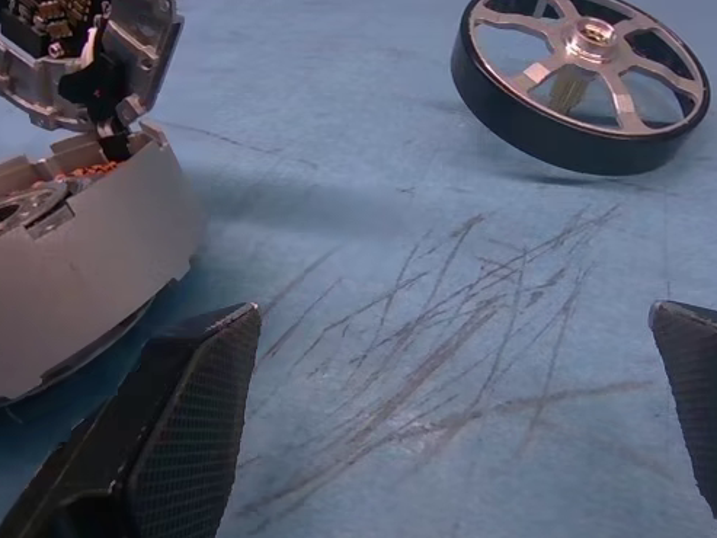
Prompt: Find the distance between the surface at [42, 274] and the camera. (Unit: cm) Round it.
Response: 11 cm from the camera.

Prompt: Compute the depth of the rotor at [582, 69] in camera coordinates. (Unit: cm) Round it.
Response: It's about 18 cm away.

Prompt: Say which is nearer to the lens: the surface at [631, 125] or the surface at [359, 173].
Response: The surface at [631, 125] sits closer.

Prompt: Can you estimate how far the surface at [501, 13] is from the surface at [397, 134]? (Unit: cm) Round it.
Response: They're about 6 cm apart.

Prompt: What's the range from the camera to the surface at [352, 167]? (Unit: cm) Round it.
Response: Its depth is about 20 cm.

